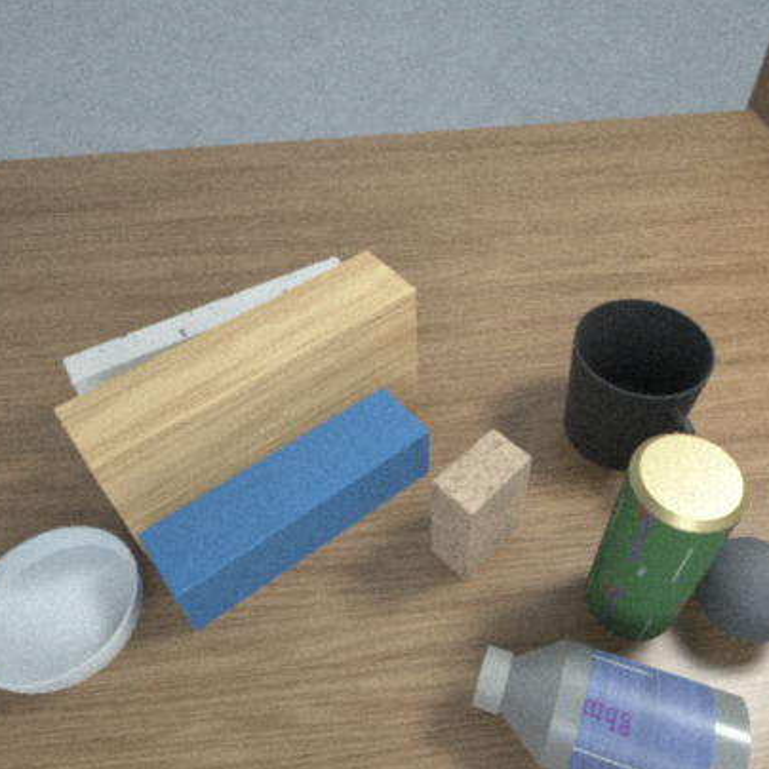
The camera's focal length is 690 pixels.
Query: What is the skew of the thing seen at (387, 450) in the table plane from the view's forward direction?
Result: 57°.
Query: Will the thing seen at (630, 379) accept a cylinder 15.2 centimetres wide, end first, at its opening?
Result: No.
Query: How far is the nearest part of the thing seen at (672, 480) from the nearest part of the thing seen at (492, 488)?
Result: 5.1 centimetres.
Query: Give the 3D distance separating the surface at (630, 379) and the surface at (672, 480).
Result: 21.1 centimetres.
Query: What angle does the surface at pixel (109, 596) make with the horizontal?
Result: 0°.
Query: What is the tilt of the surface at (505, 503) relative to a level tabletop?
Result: 90°.
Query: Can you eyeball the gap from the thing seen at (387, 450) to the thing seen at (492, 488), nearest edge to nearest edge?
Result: 4.1 centimetres.
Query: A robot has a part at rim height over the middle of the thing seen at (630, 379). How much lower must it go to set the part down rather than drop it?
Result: 7.8 centimetres.
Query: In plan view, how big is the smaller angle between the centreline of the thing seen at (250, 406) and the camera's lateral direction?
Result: 38°.
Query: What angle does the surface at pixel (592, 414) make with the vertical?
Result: 4°.
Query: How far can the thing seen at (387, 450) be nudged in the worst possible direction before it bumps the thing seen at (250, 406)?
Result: 0.8 centimetres.
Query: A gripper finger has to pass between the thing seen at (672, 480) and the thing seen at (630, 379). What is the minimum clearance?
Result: 3.9 centimetres.
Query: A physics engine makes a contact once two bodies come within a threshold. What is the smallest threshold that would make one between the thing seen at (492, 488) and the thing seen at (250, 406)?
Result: 10.0 centimetres.
